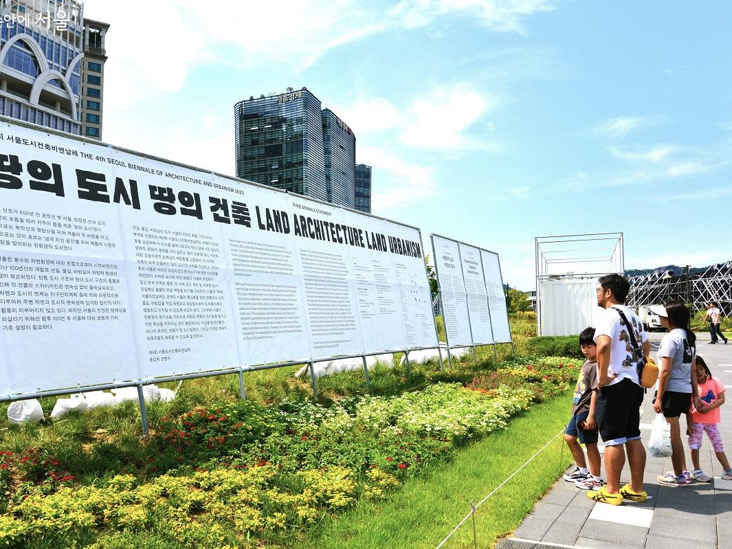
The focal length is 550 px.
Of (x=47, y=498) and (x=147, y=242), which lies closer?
(x=47, y=498)

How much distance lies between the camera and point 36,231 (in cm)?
594

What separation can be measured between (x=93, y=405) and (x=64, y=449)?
5.80 ft

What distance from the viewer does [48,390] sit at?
19.0 ft

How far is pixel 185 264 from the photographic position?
754cm

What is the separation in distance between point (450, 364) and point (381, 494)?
9268mm

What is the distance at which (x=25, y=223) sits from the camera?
5866mm

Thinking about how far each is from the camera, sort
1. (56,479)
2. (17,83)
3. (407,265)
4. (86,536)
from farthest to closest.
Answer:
1. (17,83)
2. (407,265)
3. (56,479)
4. (86,536)

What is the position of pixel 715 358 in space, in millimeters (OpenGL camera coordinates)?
(12765, -3064, -20669)

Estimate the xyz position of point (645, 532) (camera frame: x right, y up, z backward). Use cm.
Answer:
(218, -203, -442)

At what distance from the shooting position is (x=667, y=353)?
559 cm

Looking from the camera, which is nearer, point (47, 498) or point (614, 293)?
point (47, 498)

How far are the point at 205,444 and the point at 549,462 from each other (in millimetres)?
3872

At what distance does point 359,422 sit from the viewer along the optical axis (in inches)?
298

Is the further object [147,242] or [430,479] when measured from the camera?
[147,242]

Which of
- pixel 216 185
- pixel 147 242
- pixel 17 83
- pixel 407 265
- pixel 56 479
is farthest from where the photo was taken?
pixel 17 83

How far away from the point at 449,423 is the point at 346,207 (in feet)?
18.2

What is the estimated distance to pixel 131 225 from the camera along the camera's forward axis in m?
6.97

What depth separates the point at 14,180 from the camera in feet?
19.3

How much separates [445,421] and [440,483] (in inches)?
85.1

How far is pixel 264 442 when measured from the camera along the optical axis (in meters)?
6.45

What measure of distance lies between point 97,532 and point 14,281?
289cm

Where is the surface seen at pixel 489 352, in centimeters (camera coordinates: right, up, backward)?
(404, -258, -1839)
